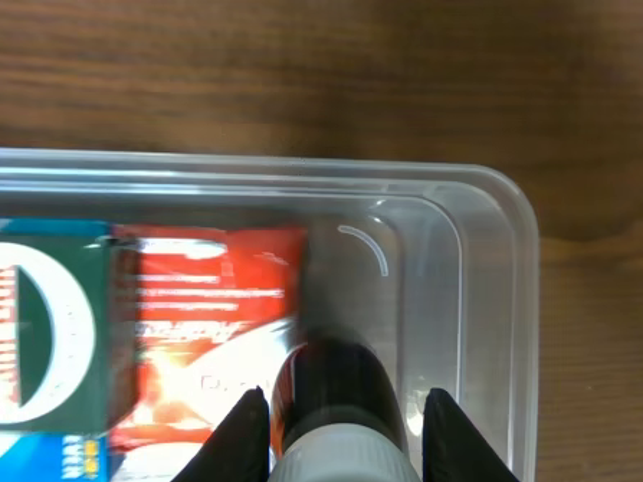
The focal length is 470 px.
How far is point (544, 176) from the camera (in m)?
0.229
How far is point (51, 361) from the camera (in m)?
0.141
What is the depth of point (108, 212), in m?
0.199
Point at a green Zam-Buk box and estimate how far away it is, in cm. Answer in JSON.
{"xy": [16, 301], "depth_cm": 14.0}
